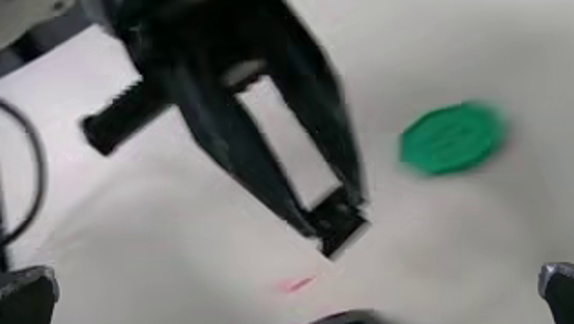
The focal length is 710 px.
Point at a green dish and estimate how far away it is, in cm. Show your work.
Location: (447, 137)
Edge pixels: (399, 155), (507, 124)
Apparent size = √((507 - 399)² + (155 - 124)²) = 112 px
Actual size ≈ 4.8 cm
Distance = focal length · actual size / apparent size = 710 · 4.8 / 112 = 30.4 cm
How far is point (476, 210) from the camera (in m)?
0.283
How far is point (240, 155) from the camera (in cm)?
18.7
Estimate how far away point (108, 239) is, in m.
0.395
